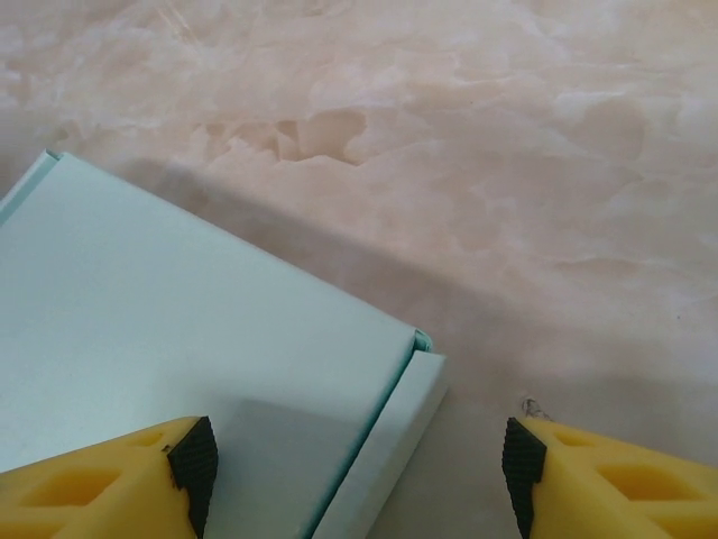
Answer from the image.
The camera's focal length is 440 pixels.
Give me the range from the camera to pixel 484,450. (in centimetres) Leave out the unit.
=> 11.8
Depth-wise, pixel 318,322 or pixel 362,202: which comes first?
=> pixel 318,322
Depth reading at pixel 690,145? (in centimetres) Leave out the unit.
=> 13.6
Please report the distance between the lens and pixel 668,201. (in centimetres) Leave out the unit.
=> 13.1
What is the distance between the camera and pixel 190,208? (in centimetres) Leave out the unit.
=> 18.2
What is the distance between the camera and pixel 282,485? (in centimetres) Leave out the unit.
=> 10.0
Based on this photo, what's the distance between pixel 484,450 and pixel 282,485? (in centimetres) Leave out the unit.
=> 5.4
